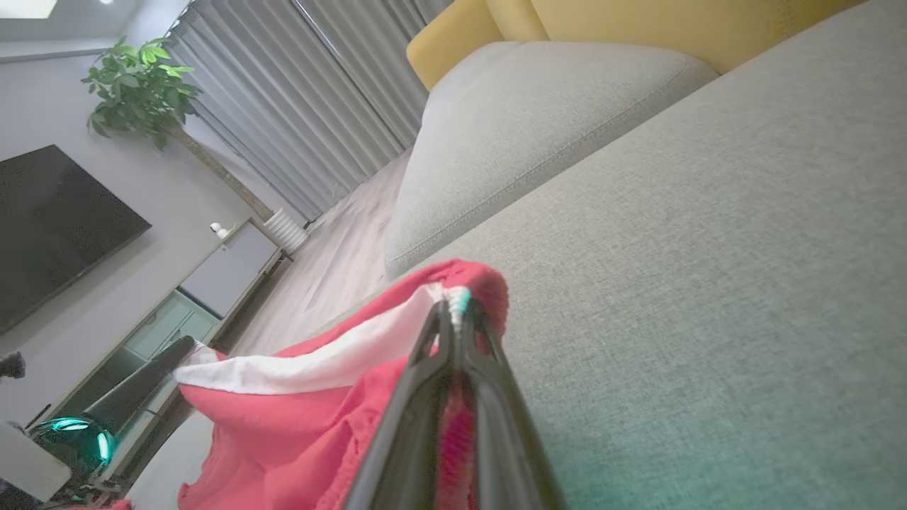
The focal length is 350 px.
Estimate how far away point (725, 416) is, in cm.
11.4
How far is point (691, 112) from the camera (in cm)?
26.5
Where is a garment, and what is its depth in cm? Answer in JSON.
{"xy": [297, 418], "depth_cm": 17.5}
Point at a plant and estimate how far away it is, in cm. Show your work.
Pixel: (141, 86)
Edge pixels: (98, 134), (169, 65)
Size in pixels = sqrt((169 - 98)^2 + (134 - 65)^2) = 99 px
Real size ≈ 72.7 cm
Depth = focal length * real size / size in pixels = 350 * 72.7 / 99 = 257.0 cm
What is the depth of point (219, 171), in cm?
296.7
